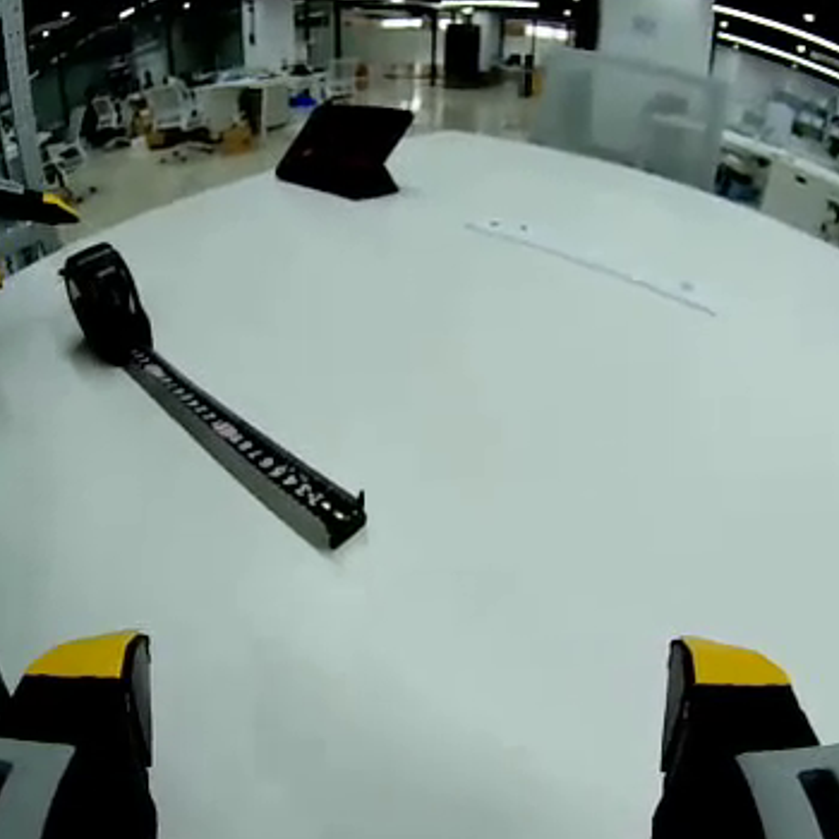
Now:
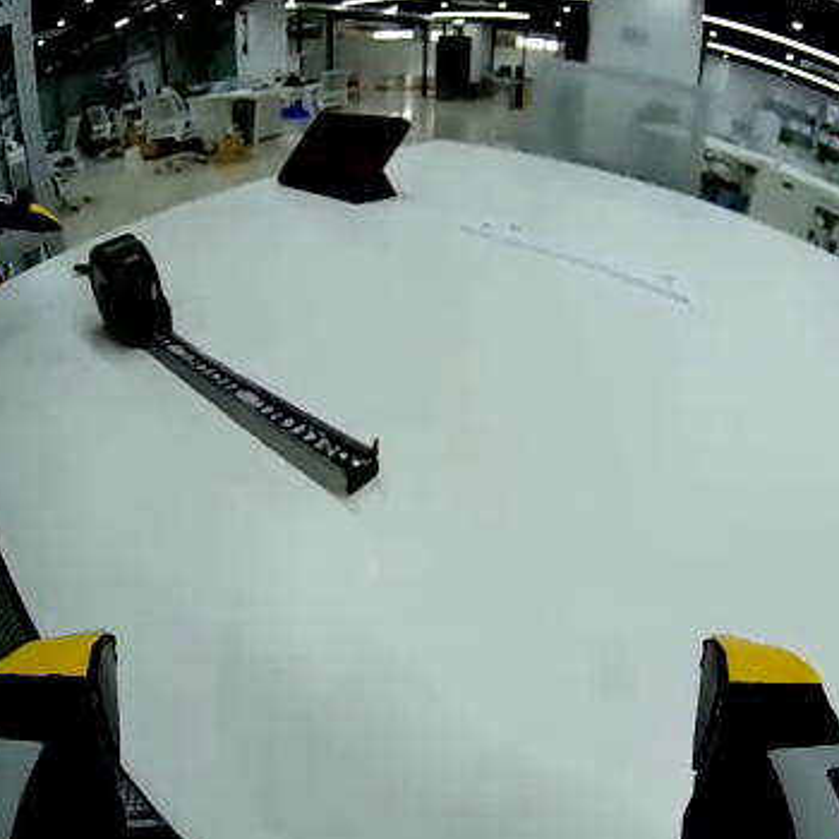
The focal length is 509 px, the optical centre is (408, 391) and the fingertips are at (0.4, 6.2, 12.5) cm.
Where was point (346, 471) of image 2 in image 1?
[328, 524]
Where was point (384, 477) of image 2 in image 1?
[370, 529]
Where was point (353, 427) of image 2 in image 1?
[339, 466]
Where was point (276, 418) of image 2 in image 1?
[255, 456]
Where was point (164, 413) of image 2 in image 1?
[142, 442]
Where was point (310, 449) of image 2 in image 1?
[290, 496]
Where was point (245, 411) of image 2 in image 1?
[223, 446]
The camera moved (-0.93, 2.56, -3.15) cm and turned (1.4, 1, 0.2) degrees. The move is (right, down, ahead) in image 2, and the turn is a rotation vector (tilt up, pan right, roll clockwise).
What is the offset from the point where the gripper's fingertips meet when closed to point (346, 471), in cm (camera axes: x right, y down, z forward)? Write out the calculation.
In image 1: (328, 524)
Lens distortion: small
Without the rotation = (328, 524) rotated by (-1.4, -1, -0.2) degrees = (319, 538)
Disparity in y = 538 - 471 = 67 px
Pixels from centre = 538 - 391 = 147 px
Depth = (focal length * move down - pixels from centre * move ahead) / disparity = (509 * 2.56 - 147 * (-3.15)) / 67 = (1303.04 - (-463.05)) / 67 = 1766.09 / 67 = 26.4 cm
Right of the camera = (x - centre x) * depth / focal length = (346 - 408) * 26.4 / 509 = -3.2 cm
Down from the camera = (y - centre y) * depth / focal length = (471 - 391) * 26.4 / 509 = 4.1 cm
From the fingertips = (right, down, depth) - fingertips = (-3.2, 4.1, 26.4) - (0.4, 6.2, 12.5) = (-3.6, -2.1, 13.9) cm
Would the fingertips close on that exact spot? no
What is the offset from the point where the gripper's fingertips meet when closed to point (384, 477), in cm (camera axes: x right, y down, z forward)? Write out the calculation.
In image 1: (370, 529)
Lens distortion: small
Without the rotation = (370, 529) rotated by (-1.4, -1, -0.2) degrees = (361, 543)
Disparity in y = 543 - 477 = 66 px
Pixels from centre = 543 - 391 = 152 px
Depth = (focal length * move down - pixels from centre * move ahead) / disparity = (509 * 2.56 - 152 * (-3.15)) / 66 = (1303.04 - (-478.8)) / 66 = 1781.84 / 66 = 27.0 cm
Right of the camera = (x - centre x) * depth / focal length = (384 - 408) * 27.0 / 509 = -1.3 cm
Down from the camera = (y - centre y) * depth / focal length = (477 - 391) * 27.0 / 509 = 4.6 cm
From the fingertips = (right, down, depth) - fingertips = (-1.3, 4.6, 27.0) - (0.4, 6.2, 12.5) = (-1.7, -1.6, 14.5) cm
Would the fingertips close on that exact spot? no
